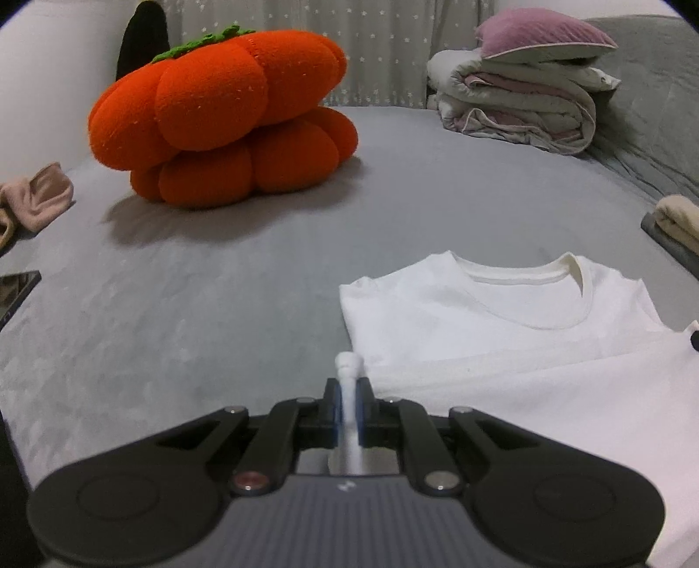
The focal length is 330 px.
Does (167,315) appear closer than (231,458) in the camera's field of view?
No

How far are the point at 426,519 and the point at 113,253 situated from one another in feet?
1.253

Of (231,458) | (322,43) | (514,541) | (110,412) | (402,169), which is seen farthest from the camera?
(402,169)

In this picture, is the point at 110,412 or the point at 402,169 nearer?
the point at 110,412

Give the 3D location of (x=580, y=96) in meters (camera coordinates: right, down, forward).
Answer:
(0.686, -0.606, 0.619)

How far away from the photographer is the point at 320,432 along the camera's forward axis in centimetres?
9.4

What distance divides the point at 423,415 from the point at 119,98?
15.74 inches

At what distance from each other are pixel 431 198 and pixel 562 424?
30.7cm

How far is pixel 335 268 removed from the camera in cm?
26.6

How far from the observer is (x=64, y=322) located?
215 mm

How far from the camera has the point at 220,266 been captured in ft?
0.894

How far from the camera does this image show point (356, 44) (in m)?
1.217

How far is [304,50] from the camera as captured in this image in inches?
11.11

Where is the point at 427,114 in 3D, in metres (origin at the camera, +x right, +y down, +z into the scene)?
(0.309, -0.709, 1.047)

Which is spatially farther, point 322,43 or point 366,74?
point 366,74

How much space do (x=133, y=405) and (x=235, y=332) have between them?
8.5cm

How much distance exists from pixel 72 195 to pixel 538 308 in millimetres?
763

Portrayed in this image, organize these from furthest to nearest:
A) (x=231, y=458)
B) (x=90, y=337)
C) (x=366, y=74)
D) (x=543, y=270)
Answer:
(x=366, y=74) > (x=543, y=270) > (x=90, y=337) > (x=231, y=458)

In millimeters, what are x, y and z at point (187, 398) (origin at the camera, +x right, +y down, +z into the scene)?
(-91, 54, 170)

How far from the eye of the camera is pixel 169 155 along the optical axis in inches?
12.30

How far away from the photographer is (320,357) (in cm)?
19.6

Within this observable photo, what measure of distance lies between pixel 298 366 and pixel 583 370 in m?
0.179

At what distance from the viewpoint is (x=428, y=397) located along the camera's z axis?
0.528ft
